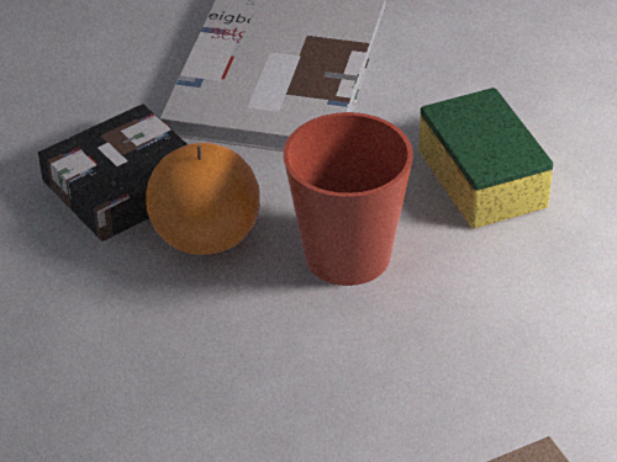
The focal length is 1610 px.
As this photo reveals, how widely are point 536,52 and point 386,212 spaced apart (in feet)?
0.898

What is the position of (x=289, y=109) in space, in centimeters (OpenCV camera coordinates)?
(-1.3, -8.5, 111.6)

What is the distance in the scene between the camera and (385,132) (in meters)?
0.995

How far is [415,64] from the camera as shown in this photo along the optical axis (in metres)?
1.175

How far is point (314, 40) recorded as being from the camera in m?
1.174

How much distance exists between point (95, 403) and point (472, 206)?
27.3cm

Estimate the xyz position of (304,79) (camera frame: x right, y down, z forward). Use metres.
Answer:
(-0.003, -0.107, 1.140)

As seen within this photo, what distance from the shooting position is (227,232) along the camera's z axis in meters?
0.999

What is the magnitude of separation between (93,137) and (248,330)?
0.623 ft

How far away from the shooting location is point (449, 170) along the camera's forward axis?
1.054 m

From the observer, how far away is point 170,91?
115.7 cm

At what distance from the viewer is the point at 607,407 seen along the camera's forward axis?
93.6cm

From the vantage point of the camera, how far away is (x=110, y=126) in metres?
1.088

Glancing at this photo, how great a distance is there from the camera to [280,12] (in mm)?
1199

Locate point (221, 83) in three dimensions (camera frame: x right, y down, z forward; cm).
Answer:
(-6.2, -10.5, 113.9)
